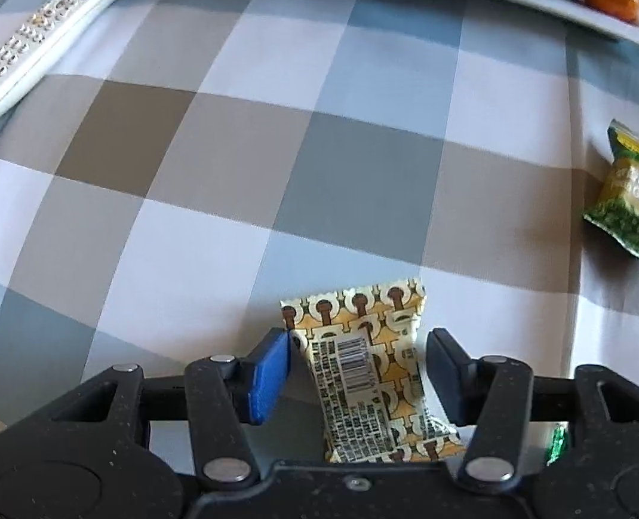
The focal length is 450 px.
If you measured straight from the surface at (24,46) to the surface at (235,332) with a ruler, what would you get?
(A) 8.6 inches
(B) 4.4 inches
A
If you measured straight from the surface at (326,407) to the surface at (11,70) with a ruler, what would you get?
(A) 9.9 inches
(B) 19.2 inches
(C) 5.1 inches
A
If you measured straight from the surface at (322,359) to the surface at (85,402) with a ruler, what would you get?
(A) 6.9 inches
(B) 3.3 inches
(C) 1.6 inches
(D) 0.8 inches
B
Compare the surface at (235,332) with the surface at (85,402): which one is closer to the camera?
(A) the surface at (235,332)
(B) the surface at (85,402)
B
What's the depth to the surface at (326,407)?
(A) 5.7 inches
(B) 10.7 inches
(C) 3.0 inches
A
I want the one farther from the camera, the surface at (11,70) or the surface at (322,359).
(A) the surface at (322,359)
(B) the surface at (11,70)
B
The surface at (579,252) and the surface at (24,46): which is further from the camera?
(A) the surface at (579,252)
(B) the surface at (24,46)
B
